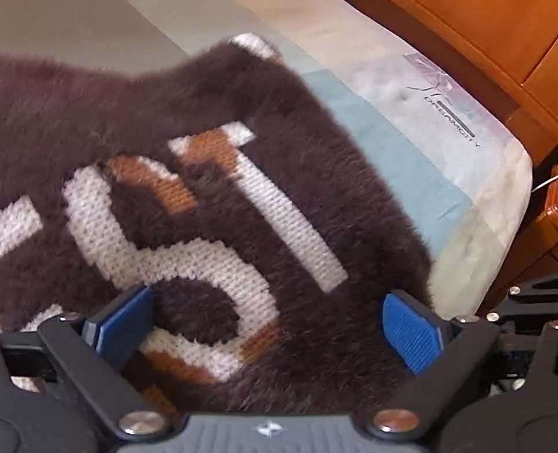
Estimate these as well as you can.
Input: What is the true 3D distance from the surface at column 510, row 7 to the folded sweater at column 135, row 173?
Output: approx. 71.0 cm
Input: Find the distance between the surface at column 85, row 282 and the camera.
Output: approx. 14.3 cm
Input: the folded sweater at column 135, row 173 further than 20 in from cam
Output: no
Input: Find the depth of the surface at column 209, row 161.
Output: approx. 20.7 cm
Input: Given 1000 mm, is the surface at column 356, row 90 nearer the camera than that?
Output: yes
